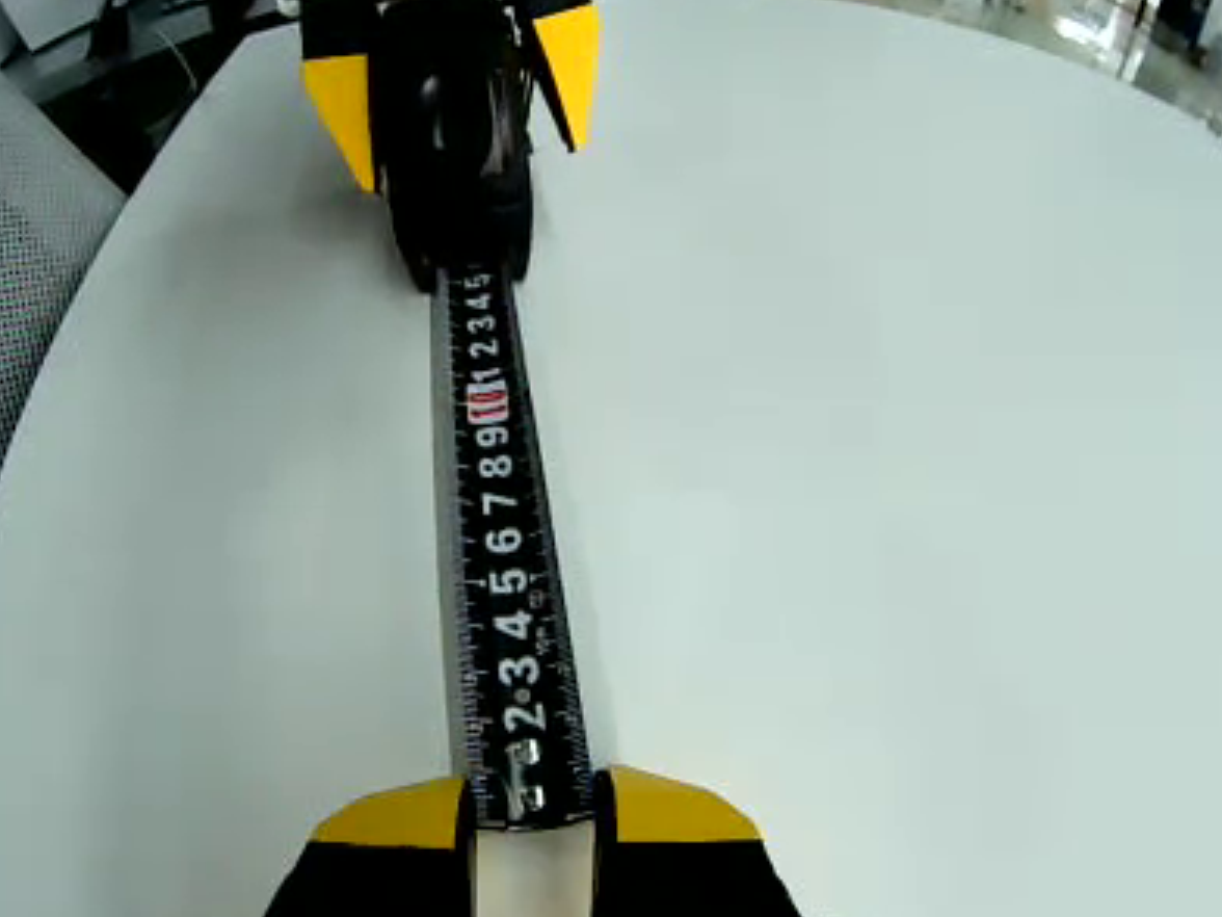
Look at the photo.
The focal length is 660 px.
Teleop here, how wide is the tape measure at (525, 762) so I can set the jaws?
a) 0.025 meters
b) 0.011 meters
a)
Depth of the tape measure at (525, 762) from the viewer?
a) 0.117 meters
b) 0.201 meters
a)
